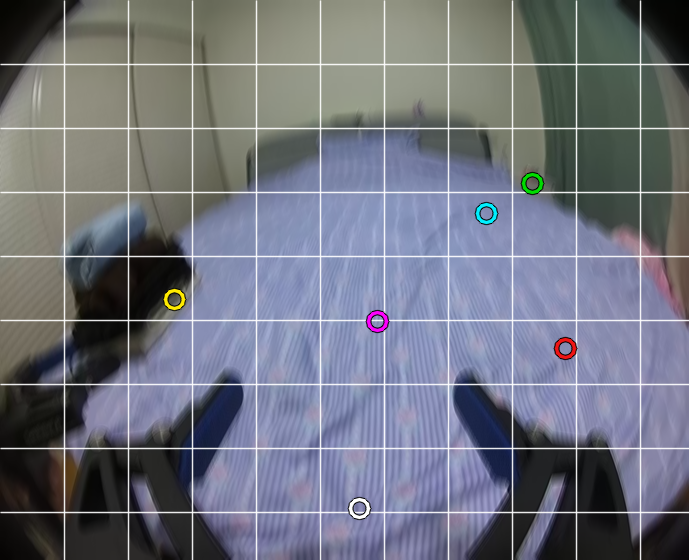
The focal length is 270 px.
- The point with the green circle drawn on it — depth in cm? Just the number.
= 157.5
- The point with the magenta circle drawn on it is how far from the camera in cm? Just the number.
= 36.0
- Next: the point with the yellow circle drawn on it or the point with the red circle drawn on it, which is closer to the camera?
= point with the red circle drawn on it
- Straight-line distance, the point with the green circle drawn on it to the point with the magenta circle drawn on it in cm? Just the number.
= 203.9
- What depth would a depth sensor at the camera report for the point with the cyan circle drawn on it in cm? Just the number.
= 67.9
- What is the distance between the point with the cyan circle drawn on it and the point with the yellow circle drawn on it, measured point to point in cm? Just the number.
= 82.3
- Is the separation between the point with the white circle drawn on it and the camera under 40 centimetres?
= Yes
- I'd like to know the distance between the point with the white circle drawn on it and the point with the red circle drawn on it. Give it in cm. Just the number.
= 32.2
